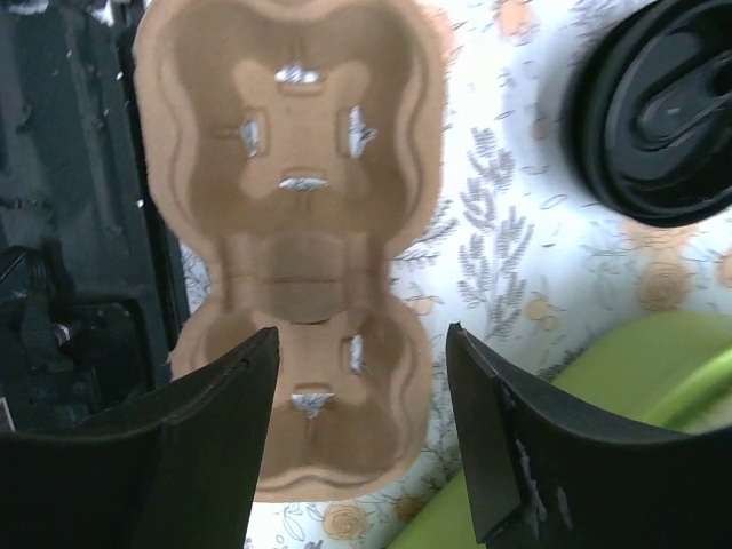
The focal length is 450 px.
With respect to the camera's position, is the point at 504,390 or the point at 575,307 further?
the point at 575,307

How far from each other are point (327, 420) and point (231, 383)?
5.53 inches

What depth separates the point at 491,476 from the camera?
96mm

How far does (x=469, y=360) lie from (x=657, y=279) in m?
0.171

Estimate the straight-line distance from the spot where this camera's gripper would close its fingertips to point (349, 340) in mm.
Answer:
80

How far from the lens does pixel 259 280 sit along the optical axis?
0.567 feet

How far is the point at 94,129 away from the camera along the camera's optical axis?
194mm

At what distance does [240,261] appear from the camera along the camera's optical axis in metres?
0.172

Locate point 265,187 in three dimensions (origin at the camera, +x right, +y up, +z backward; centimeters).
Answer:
(-4.5, 4.2, -20.3)

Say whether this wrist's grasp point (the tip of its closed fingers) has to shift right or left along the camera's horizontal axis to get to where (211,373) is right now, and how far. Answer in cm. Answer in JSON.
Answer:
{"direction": "left", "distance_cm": 3.4}

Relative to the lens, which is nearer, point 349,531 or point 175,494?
point 175,494

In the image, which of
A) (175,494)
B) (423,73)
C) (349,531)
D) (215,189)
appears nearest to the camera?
(175,494)

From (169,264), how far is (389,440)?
0.435ft

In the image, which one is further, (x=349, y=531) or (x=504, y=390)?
(x=349, y=531)

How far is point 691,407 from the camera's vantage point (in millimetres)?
155

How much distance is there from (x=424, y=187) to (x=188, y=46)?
3.75 inches

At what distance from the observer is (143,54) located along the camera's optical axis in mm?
146

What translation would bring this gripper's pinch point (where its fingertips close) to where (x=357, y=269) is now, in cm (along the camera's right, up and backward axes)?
(-0.2, 2.3, -2.8)

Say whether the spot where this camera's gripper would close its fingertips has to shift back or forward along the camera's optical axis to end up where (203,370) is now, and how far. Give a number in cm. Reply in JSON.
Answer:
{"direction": "back", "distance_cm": 4.5}

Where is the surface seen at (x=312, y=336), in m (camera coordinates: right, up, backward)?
(-0.027, -0.029, -0.226)

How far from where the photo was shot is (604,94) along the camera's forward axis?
16.3 centimetres

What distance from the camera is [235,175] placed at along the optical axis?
7.53 inches

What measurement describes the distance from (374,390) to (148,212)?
13.5cm

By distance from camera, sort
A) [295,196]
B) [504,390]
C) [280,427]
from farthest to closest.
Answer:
1. [280,427]
2. [295,196]
3. [504,390]

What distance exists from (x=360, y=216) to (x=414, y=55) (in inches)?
2.52

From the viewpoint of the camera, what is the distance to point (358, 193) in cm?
20.3

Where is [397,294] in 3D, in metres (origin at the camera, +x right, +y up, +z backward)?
(0.015, -0.007, -0.224)
